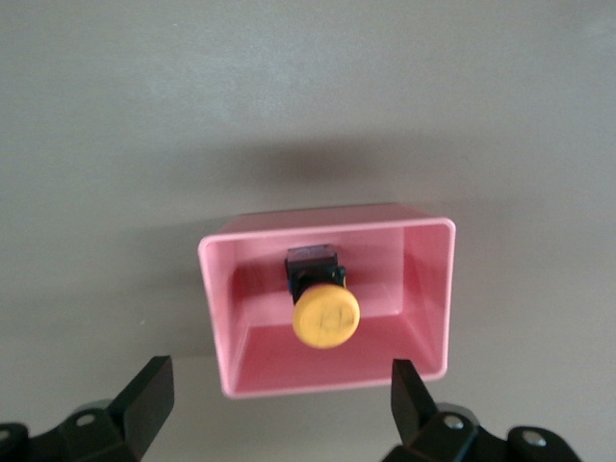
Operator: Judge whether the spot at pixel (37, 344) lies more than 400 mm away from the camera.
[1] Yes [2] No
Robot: [2] No
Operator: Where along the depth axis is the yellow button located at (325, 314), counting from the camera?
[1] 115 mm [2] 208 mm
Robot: [2] 208 mm
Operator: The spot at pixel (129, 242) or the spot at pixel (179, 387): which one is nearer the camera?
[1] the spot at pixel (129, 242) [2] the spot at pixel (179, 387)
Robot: [1] the spot at pixel (129, 242)
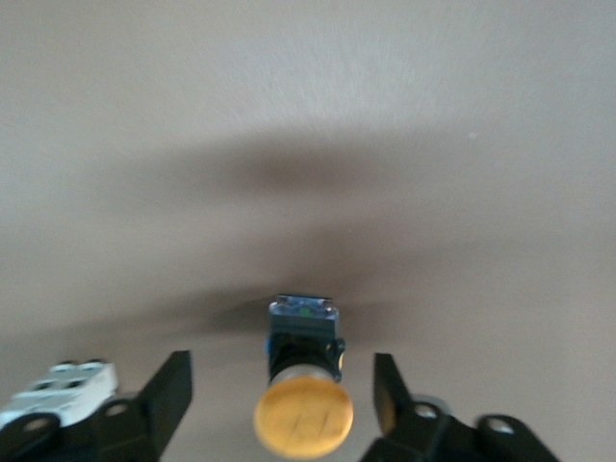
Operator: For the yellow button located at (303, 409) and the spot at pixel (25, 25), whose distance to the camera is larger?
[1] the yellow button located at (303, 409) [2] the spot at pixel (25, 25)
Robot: [2] the spot at pixel (25, 25)
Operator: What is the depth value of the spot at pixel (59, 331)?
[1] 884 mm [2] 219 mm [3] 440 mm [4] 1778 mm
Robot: [2] 219 mm
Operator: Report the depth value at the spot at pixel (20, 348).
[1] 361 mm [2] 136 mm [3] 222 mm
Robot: [3] 222 mm
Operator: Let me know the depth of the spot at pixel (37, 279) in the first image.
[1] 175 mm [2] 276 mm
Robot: [2] 276 mm
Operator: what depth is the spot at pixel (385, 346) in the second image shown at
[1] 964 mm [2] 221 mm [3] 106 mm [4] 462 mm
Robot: [2] 221 mm
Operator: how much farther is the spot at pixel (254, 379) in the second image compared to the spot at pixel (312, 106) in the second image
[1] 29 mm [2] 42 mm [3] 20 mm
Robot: [2] 42 mm
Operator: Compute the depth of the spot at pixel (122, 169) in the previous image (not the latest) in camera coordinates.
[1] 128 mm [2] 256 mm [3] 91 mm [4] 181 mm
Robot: [2] 256 mm
